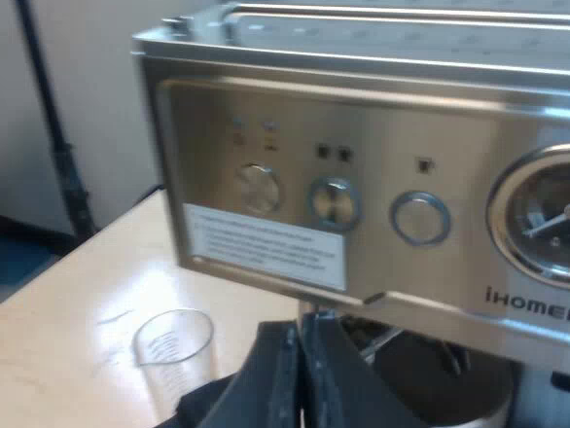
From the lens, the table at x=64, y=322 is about 579 millimetres away.
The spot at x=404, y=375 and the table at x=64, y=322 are 394 millimetres apart.
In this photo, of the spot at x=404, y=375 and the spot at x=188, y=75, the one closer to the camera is the spot at x=188, y=75.
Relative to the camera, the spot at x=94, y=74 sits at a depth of 1367 millimetres.
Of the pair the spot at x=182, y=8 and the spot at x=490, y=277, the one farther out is the spot at x=182, y=8.
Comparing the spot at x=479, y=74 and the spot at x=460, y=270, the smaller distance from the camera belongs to the spot at x=479, y=74.
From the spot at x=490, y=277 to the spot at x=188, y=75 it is 122 millimetres.
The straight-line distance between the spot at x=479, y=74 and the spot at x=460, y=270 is 64 millimetres.
